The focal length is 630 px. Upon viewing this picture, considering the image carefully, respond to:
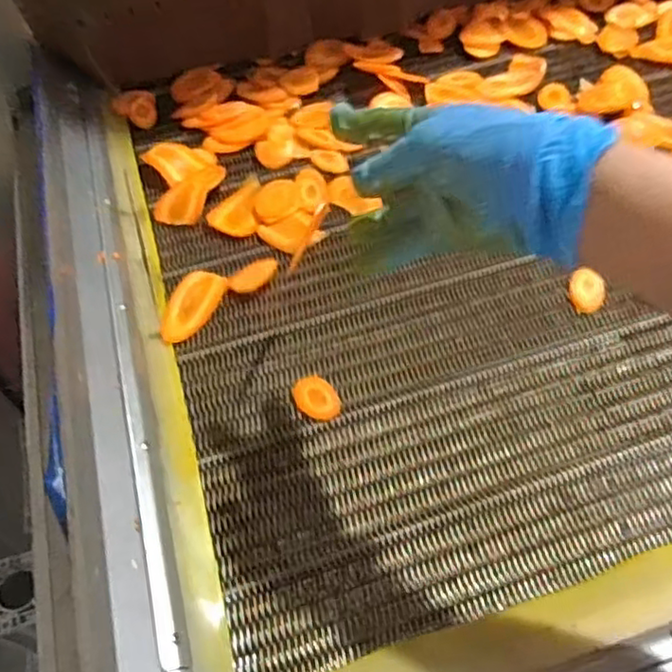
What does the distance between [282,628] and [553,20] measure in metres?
0.865

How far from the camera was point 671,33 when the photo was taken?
87.9cm

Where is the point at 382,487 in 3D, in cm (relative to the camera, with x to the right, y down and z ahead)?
(3.8, 12.4, 49.1)

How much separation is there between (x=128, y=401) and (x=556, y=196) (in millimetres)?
380

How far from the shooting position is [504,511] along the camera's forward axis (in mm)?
468

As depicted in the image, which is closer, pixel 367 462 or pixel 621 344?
pixel 367 462

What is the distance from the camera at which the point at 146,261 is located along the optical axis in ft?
2.229

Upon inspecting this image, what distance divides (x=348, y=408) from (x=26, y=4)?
0.582m

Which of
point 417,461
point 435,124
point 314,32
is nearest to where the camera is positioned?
point 435,124

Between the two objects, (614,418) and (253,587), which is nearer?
(253,587)

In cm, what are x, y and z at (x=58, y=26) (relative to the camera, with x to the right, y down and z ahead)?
(-30.7, -33.3, 80.4)

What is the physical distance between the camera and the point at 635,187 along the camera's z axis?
0.910 ft

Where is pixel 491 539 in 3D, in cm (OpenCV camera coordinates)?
(12.0, 15.7, 45.5)

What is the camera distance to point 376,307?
0.614m

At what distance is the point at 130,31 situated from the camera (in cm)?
84.0

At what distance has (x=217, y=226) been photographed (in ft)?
2.302

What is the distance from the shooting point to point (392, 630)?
0.414 metres

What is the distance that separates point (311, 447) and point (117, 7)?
591 millimetres

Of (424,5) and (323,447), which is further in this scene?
(424,5)

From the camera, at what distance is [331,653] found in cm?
40.5

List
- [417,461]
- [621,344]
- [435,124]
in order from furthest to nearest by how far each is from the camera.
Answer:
[621,344] > [417,461] > [435,124]

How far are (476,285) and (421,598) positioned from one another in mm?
310

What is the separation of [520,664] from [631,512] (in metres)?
0.165
